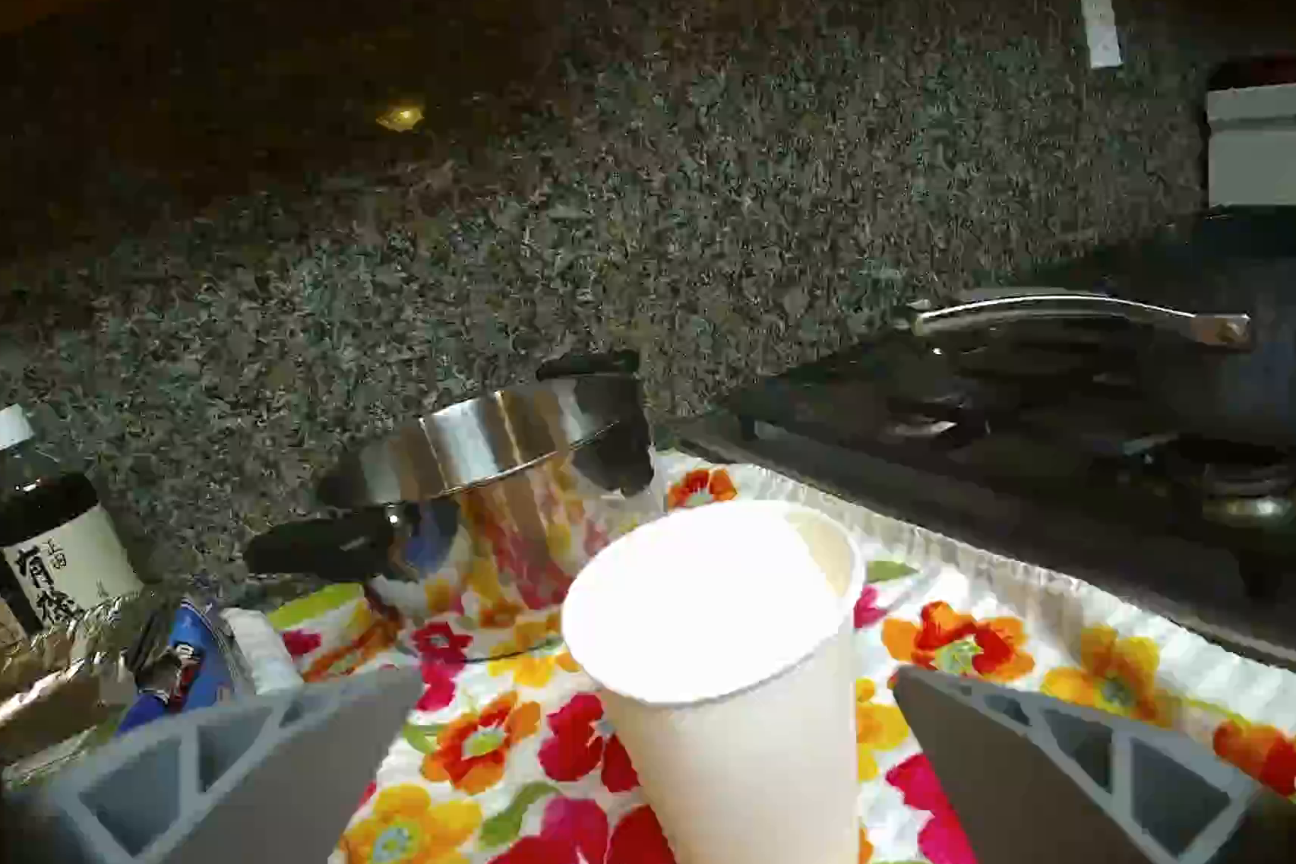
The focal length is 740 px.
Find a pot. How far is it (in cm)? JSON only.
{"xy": [476, 514], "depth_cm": 33.6}
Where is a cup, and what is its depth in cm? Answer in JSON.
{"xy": [740, 745], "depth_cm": 17.2}
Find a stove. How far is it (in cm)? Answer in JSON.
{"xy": [1023, 441], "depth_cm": 43.5}
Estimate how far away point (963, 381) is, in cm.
54.4
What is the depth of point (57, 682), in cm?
29.3
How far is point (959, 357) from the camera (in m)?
0.597
